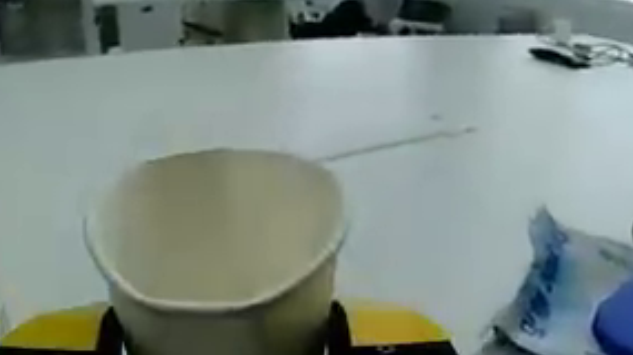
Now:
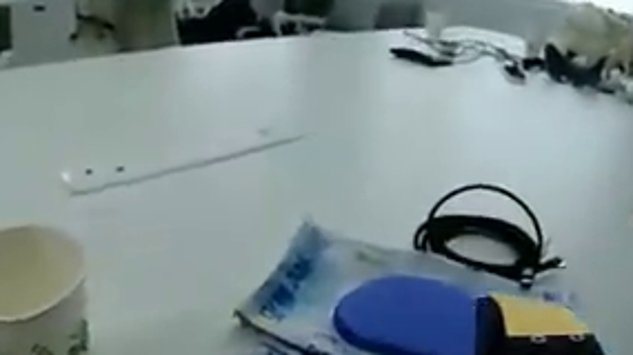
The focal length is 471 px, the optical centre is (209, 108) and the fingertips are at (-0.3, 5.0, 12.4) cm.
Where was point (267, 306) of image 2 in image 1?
[526, 318]
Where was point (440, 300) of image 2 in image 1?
out of view
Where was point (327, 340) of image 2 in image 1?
out of view
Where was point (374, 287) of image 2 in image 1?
[631, 291]
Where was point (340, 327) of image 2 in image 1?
[606, 343]
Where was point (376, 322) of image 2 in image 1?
out of view
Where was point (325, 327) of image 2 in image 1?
[589, 344]
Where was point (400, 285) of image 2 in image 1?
out of view
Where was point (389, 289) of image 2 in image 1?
out of view
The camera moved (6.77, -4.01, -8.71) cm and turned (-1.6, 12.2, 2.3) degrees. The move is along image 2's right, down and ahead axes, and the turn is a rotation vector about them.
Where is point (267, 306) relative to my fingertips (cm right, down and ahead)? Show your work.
Same point in image 1: (526, 318)
Lens distortion: too large to triangulate
Estimated depth ≈ 26.8 cm
Right of the camera ≈ 3.5 cm
Down from the camera ≈ 12.1 cm
Offset = (right, down, depth) - fingertips = (3.5, 12.1, 26.8) - (-0.3, 5.0, 12.4) = (3.8, 7.1, 14.4) cm
Is that point where the fingertips would close? no
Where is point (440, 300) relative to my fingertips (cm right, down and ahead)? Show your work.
Same point in image 1: out of view, so can't triangulate
Estimated depth ≈ 26.2 cm
Right of the camera ≈ 15.1 cm
Down from the camera ≈ 12.6 cm
Offset = (right, down, depth) - fingertips = (15.1, 12.6, 26.2) - (-0.3, 5.0, 12.4) = (15.4, 7.6, 13.8) cm
Is that point where the fingertips would close? no
